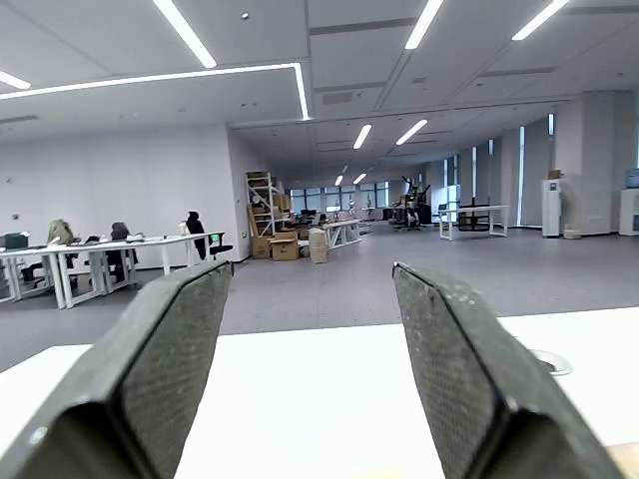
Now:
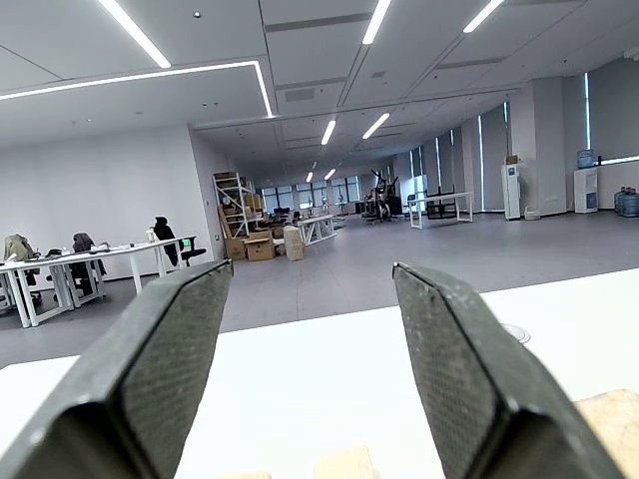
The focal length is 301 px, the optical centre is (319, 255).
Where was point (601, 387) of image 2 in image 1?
out of view
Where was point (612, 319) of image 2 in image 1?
out of view
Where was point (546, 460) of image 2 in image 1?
on the gripper
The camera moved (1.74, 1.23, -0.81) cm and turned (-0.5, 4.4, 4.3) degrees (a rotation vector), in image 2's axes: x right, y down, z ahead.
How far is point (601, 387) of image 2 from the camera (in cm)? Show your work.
Match in image 1: out of view, so can't triangulate
Depth ≈ 24.9 cm
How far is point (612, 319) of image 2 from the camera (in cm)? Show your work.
Match in image 1: out of view, so can't triangulate
Depth ≈ 35.3 cm
